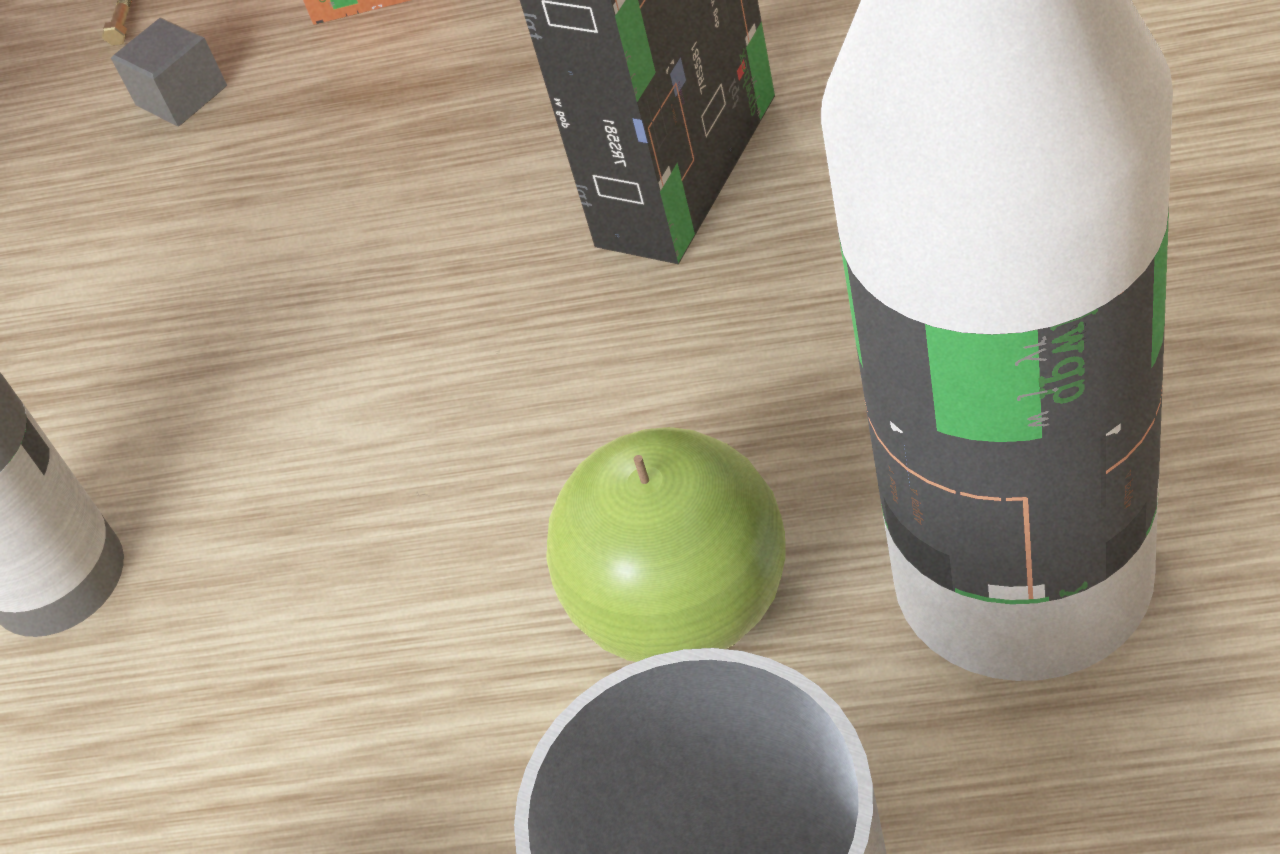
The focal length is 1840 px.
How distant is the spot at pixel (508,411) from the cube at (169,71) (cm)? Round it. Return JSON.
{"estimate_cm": 23}
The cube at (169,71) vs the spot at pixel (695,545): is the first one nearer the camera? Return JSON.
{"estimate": false}
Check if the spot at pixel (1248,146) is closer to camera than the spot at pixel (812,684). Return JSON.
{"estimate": false}
